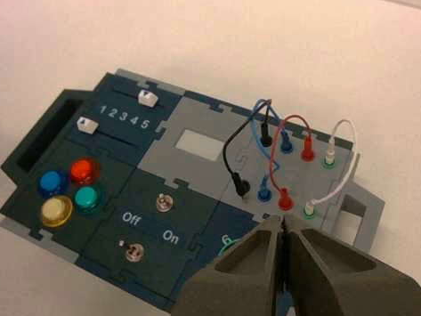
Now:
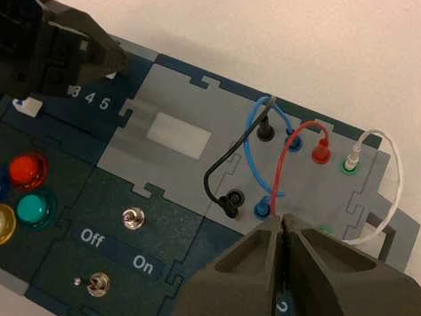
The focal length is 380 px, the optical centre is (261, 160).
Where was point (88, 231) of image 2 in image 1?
[128, 214]
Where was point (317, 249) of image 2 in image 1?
on the gripper
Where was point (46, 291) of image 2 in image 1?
[92, 259]
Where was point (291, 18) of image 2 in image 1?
[286, 73]
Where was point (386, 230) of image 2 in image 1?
[359, 209]
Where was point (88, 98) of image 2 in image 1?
[132, 120]
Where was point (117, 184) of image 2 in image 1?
[152, 180]
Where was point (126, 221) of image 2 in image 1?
[158, 205]
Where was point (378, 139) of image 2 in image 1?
[350, 142]
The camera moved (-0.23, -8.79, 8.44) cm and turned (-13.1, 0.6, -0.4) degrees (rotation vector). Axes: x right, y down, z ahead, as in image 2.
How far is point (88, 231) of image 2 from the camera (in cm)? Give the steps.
Match in image 1: (128, 214)
Lens distortion: small
Without the rotation = (128, 214) rotated by (13.1, -0.6, 0.4) degrees = (124, 126)
Disparity in y = 126 - 231 = -105 px
Pixels from centre = 126 - 160 = -34 px
Depth = (focal length * move down - pixels from centre * move ahead) / disparity = (380 * (-8.79) - (-34) * 8.44) / (-105) = (-3340.2 - (-286.96)) / (-105) = -3053.24 / (-105) = 29.1 cm
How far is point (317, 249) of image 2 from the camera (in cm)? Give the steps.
Match in image 1: it moves with the camera, so can't triangulate
Depth by eye ~ 10.6 cm
